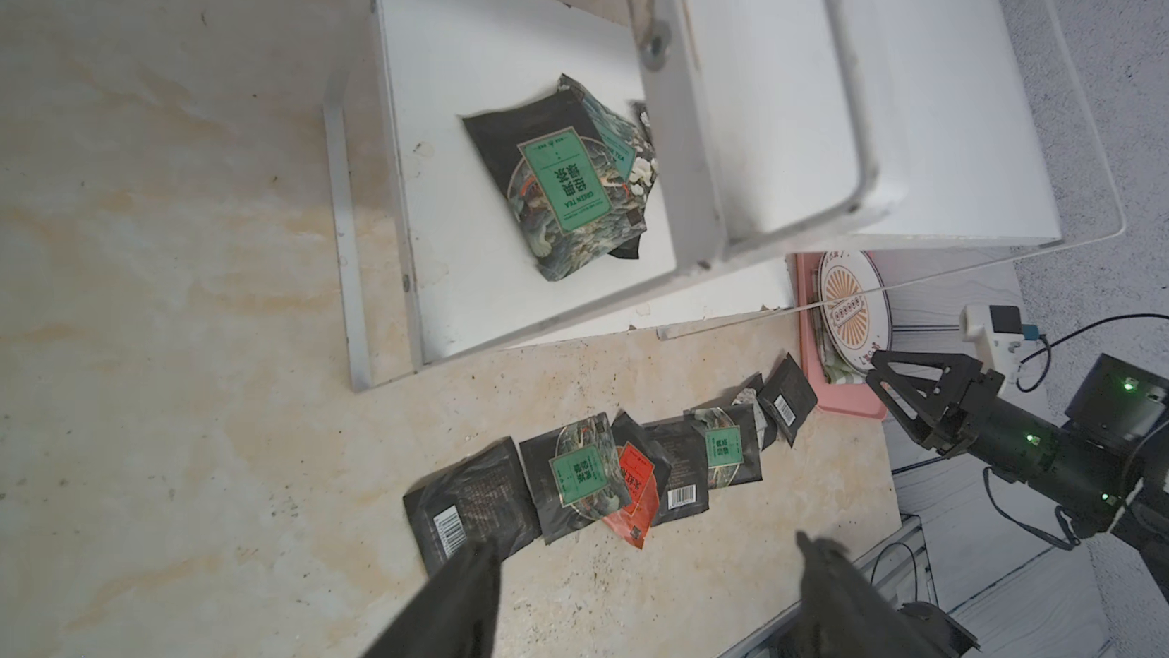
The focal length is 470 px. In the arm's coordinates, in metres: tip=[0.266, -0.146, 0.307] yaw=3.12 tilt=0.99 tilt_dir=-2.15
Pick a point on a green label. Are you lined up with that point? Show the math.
Green label: pixel (557, 157)
Going straight down, the gripper lands at: (354, 482)
Error right in the image ~ 0.042 m
Error up in the image ~ 0.159 m
Image right, in the arm's axes = (cos(yaw), sin(yaw)) = (cos(3.12), sin(3.12)) = (-1.000, 0.022)
Image up, in the arm's axes = (-sin(yaw), cos(yaw)) = (-0.022, -1.000)
Move = error right * image right + error up * image up = 0.042 * (-1.000, 0.022) + 0.159 * (-0.022, -1.000) = (-0.045, -0.158) m
New position = tip + move = (0.266, -0.146) + (-0.045, -0.158) = (0.221, -0.304) m
Distance to move = sqrt((-0.045)**2 + (-0.158)**2) = 0.164 m
Lined up (within 0.02 m)? 0.164 >= 0.02, so no
